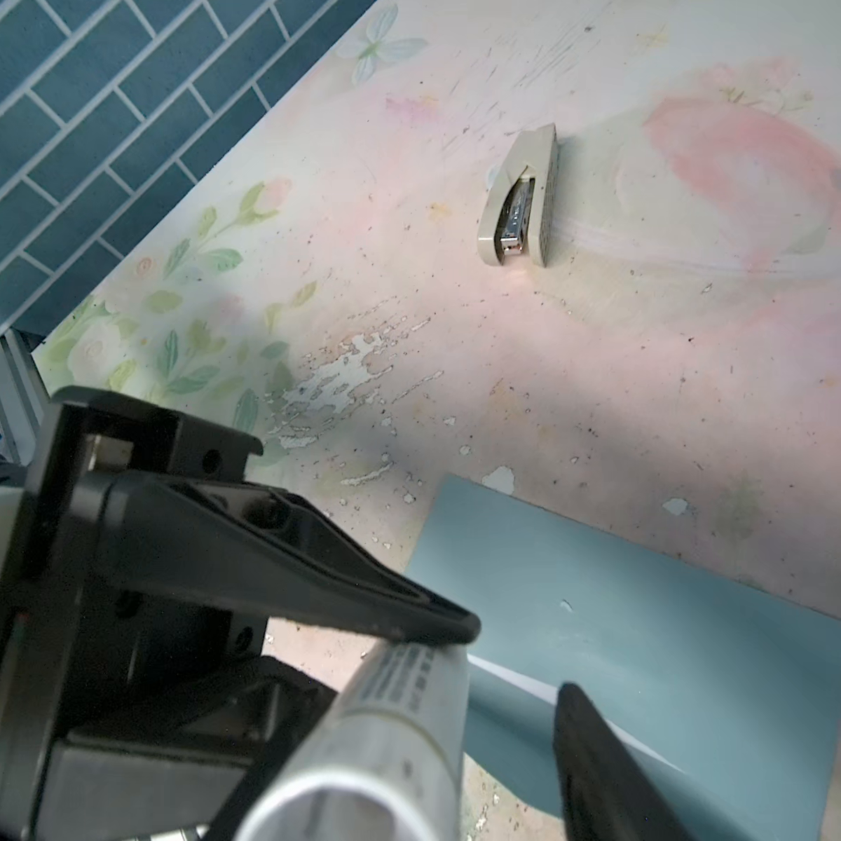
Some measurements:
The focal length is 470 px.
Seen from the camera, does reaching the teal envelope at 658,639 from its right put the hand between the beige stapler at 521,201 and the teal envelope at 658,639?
No.
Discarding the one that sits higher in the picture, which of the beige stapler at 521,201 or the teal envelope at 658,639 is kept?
The teal envelope.
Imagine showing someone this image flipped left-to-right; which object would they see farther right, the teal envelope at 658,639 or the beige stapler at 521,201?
The beige stapler.
